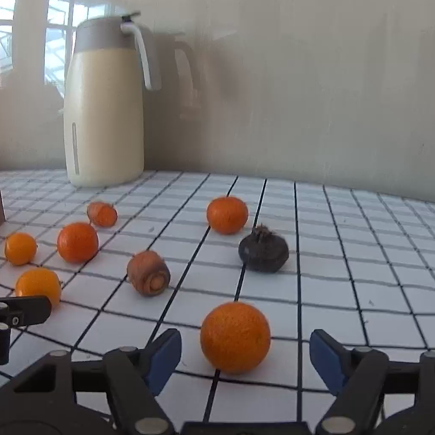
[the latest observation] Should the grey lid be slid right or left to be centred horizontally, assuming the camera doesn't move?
right
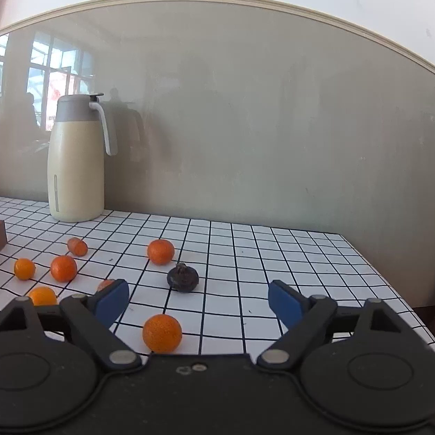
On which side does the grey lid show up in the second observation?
left
